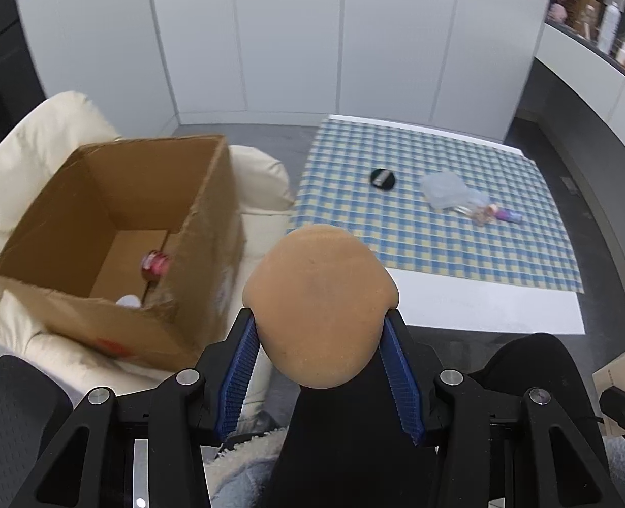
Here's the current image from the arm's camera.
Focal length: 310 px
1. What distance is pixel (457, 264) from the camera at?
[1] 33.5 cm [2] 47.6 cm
2
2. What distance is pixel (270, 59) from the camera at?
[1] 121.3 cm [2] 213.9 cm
1
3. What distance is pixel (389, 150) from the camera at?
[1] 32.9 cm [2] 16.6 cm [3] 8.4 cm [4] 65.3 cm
4
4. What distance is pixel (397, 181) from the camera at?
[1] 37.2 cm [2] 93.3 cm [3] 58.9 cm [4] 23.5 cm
3
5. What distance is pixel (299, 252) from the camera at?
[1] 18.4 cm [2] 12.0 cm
2
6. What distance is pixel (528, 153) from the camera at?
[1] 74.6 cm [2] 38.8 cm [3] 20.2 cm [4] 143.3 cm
4
